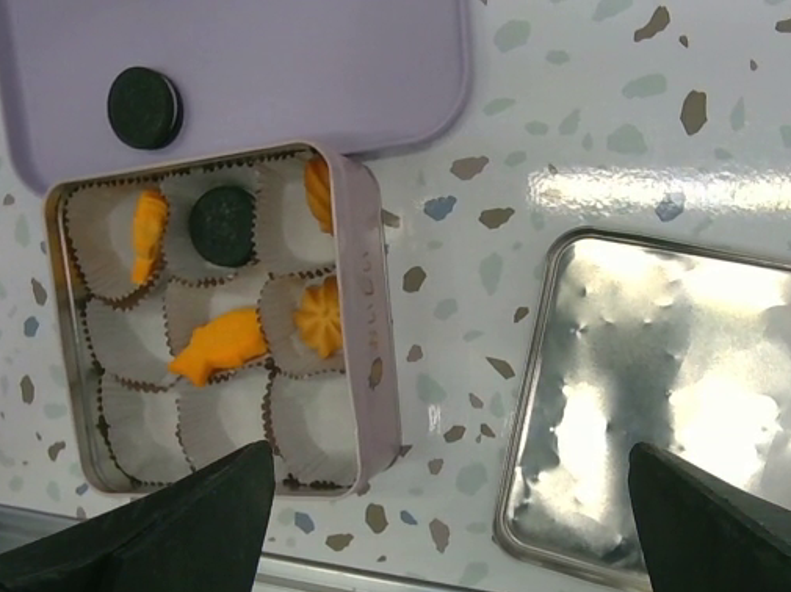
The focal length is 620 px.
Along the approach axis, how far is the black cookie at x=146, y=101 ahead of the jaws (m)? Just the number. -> 0.277
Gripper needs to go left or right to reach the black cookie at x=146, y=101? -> left
